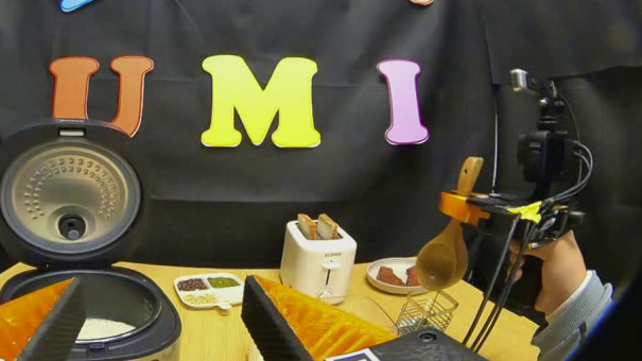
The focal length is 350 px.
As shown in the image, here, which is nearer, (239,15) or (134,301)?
(134,301)

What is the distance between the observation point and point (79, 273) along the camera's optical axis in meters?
0.365

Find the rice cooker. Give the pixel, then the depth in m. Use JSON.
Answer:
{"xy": [116, 345], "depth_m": 0.257}

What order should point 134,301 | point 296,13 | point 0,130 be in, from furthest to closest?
point 296,13, point 0,130, point 134,301

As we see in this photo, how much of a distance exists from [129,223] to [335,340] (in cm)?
41.3

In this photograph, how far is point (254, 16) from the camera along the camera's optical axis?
35.39 inches

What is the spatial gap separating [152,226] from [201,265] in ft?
0.648

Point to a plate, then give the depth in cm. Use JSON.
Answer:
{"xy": [379, 284], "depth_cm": 78.7}

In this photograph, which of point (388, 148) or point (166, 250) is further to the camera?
point (388, 148)

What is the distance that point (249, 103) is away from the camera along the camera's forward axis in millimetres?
927

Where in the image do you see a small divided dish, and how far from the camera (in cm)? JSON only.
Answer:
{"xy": [210, 290], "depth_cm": 68.2}

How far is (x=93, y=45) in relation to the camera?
726mm

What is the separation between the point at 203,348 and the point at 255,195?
547 millimetres

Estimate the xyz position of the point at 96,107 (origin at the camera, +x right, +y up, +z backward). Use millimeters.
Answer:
(-606, 223, -754)

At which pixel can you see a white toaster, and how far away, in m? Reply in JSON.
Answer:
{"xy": [317, 260], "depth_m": 0.655}

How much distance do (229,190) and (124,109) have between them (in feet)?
1.300

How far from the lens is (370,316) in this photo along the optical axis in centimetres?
65.4

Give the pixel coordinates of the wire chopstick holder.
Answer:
(426,310)

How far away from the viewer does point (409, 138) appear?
1.060 metres

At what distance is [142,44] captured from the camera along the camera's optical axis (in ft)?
2.574

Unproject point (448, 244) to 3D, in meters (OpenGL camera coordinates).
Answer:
(0.192, -0.105, -0.460)

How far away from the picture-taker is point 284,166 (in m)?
0.973
